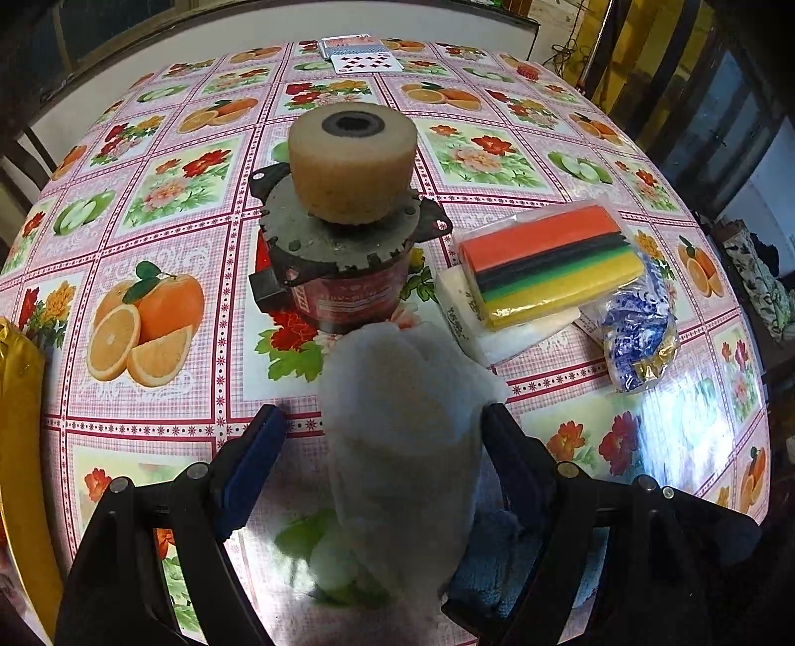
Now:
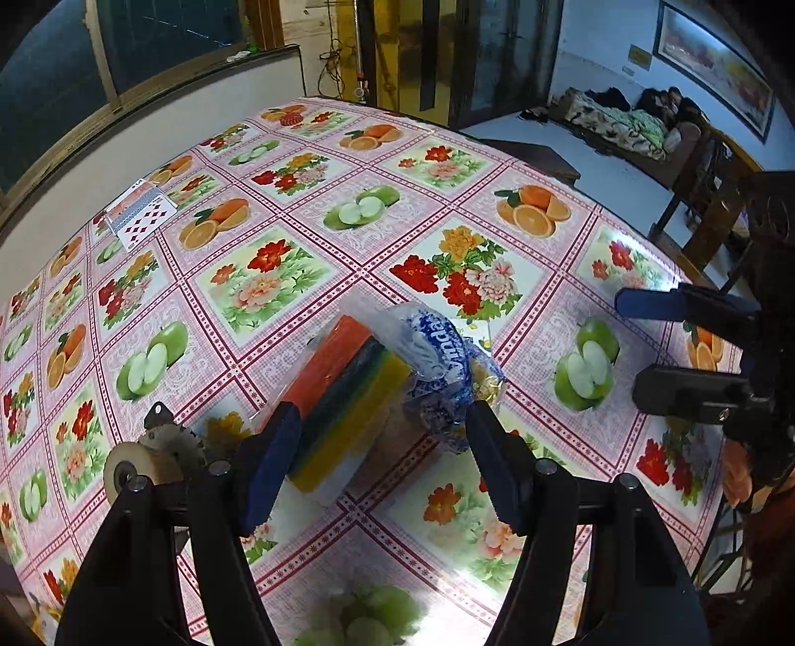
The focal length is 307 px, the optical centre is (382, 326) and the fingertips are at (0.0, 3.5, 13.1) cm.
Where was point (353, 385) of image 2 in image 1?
[578, 256]
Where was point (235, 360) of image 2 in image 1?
[436, 191]
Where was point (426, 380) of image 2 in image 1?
[640, 298]
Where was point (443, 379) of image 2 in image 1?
[655, 306]
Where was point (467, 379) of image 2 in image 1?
[666, 321]
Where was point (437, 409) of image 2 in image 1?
[633, 331]
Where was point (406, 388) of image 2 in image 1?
[619, 295]
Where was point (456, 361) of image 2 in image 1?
[665, 300]
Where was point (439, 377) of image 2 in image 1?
[651, 302]
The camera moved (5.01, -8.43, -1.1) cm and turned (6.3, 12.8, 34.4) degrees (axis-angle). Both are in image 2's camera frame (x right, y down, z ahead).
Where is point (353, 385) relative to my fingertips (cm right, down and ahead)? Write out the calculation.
Same point in image 1: (578, 256)
Lens distortion: too large to triangulate
Depth by eye ≈ 13.8 cm
Right of the camera = (x - centre x) × depth / focal length = (353 - 382) × 13.8 / 307 = -1.3 cm
Down from the camera = (y - centre y) × depth / focal length = (385 - 326) × 13.8 / 307 = 2.7 cm
Offset = (right, down, depth) - fingertips = (-1.3, 2.7, 13.8) - (0.0, 3.5, 13.1) = (-1.3, -0.8, 0.7) cm
Would closing now pinch that exact spot? maybe
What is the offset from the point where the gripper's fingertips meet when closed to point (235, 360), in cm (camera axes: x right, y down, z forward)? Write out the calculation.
Same point in image 1: (436, 191)
Lens distortion: too large to triangulate
Depth by eye ≈ 20.1 cm
Right of the camera ≈ -10.5 cm
Down from the camera ≈ 2.4 cm
Offset = (right, down, depth) - fingertips = (-10.5, 2.4, 20.1) - (0.0, 3.5, 13.1) = (-10.5, -1.1, 7.0) cm
Would closing now pinch that exact spot? no
